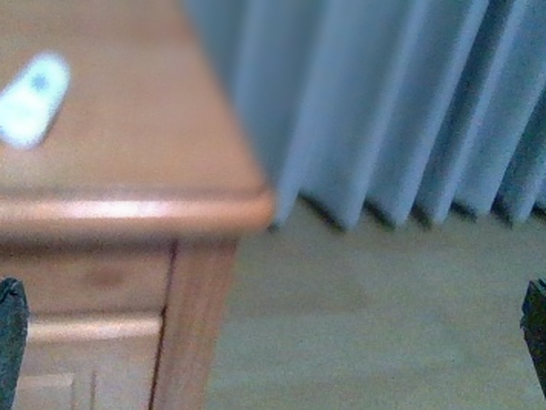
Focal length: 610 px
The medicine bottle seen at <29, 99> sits 31.9 cm from the camera.
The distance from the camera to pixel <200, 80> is 44.8 cm.
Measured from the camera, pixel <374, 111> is 102.4 cm away.
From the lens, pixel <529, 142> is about 122.3 cm away.
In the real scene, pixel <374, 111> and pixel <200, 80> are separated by 62.0 cm, point to point.
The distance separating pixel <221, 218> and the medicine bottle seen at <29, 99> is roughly 12.3 cm.
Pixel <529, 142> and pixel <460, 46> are 33.7 cm apart.
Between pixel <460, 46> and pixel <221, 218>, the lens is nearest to pixel <221, 218>.
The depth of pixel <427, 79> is 103.1 cm.
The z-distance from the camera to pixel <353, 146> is 108.0 cm.
